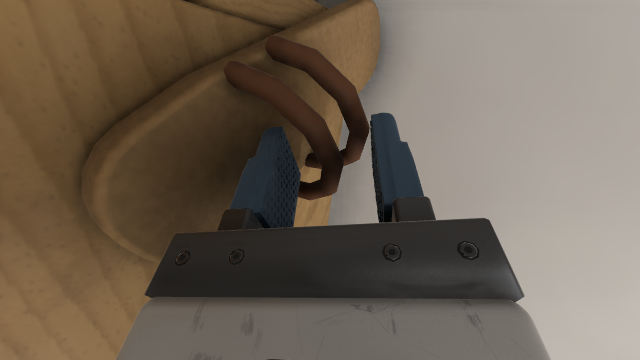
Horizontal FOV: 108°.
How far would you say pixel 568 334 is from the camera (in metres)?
0.219

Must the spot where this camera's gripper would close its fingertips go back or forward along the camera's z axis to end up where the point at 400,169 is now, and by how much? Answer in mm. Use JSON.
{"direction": "back", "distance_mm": 45}

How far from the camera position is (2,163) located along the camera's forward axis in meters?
0.078

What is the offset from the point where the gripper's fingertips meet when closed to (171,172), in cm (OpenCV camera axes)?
(-7.1, 1.4, -2.6)

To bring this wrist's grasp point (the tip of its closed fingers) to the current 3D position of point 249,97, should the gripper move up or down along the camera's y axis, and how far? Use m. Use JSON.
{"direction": "up", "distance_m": 0.026}

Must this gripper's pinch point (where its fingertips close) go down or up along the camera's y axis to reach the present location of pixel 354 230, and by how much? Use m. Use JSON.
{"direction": "down", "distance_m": 0.031}

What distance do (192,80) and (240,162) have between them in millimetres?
46

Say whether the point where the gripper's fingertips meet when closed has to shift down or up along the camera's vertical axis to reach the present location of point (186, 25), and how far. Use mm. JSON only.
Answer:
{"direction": "up", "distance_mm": 53}

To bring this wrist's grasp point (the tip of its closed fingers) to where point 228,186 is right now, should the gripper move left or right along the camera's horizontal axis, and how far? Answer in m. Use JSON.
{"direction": "left", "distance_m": 0.057}

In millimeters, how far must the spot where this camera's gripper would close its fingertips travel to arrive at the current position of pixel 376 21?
155

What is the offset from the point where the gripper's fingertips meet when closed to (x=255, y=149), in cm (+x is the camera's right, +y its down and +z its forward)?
(-4.4, -0.1, 1.0)

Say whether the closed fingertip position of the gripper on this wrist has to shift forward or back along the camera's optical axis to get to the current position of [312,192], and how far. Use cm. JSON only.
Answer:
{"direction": "forward", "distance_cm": 1.9}

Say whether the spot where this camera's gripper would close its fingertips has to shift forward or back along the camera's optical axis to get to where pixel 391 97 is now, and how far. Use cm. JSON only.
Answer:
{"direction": "forward", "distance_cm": 11.9}

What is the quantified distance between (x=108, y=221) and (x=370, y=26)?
8.89 inches

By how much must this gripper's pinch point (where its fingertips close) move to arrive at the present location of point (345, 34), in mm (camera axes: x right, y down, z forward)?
(13, -92, 49)

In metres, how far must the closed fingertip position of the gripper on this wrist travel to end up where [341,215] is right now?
0.212

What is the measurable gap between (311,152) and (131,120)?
0.386 ft

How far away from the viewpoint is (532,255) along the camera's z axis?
0.714 feet

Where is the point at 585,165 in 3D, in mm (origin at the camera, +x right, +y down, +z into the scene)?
(204, -11, 182)

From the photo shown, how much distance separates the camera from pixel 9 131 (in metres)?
0.077
